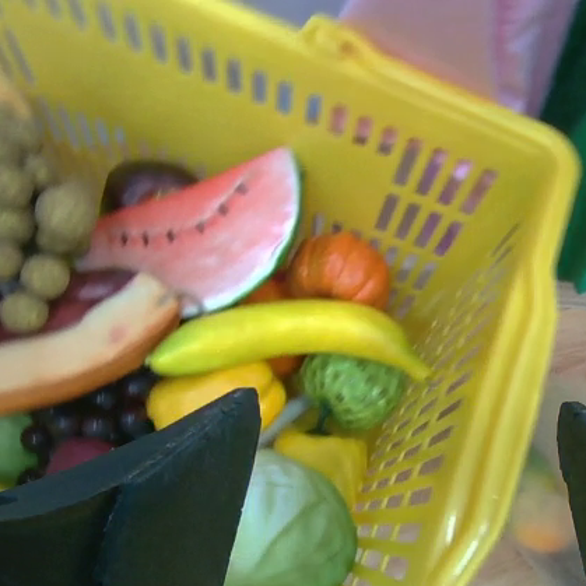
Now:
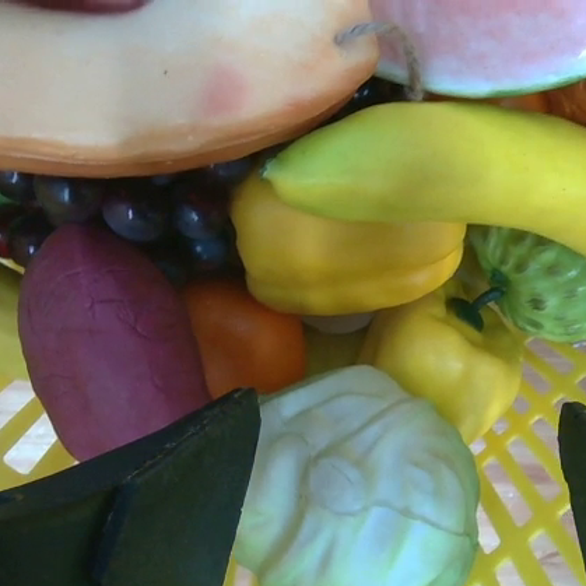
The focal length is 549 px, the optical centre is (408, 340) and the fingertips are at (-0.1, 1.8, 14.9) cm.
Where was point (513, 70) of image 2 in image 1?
[235, 288]
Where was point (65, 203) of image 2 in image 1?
[61, 428]
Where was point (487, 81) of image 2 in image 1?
[228, 297]
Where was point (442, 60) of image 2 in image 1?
[207, 297]
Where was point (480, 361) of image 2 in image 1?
[326, 443]
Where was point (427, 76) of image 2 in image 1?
[204, 305]
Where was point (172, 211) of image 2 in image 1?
[117, 419]
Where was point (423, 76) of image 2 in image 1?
[203, 306]
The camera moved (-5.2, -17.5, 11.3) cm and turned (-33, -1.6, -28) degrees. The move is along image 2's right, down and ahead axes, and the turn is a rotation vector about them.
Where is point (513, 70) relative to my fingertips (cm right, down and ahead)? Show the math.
Same point in image 1: (235, 288)
Lens distortion: small
With the camera's turn undone = (235, 288) rotated by (33, 1.6, 28) degrees = (351, -187)
Disparity in y = -187 - 70 = -257 px
Pixels from centre = -187 - 340 = -527 px
Depth = (focal length * move down - pixels from centre * move ahead) / disparity = (549 * (-17.5) - (-527) * 11.3) / (-257) = (-9607.5 - (-5955.1)) / (-257) = -3652.4 / (-257) = 14.2 cm
Right of the camera = (x - centre x) * depth / focal length = (513 - 408) * 14.2 / 549 = 2.7 cm
Down from the camera = (y - centre y) * depth / focal length = (70 - 340) * 14.2 / 549 = -7.0 cm
Offset = (right, down, depth) - fingertips = (2.7, -7.0, 14.2) - (-0.1, 1.8, 14.9) = (2.8, -8.8, -0.7) cm
Between the fingers? no
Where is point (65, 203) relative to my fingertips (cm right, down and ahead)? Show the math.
Same point in image 1: (61, 428)
Lens distortion: small
With the camera's turn undone = (61, 428) rotated by (33, 1.6, 28) degrees = (107, -98)
Disparity in y = -98 - 203 = -301 px
Pixels from centre = -98 - 340 = -438 px
Depth = (focal length * move down - pixels from centre * move ahead) / disparity = (549 * (-17.5) - (-438) * 11.3) / (-301) = (-9607.5 - (-4949.4)) / (-301) = -4658.1 / (-301) = 15.5 cm
Right of the camera ≈ -9.9 cm
Down from the camera ≈ -3.9 cm
Offset = (right, down, depth) - fingertips = (-9.9, -3.9, 15.5) - (-0.1, 1.8, 14.9) = (-9.8, -5.7, 0.6) cm
Between the fingers? no
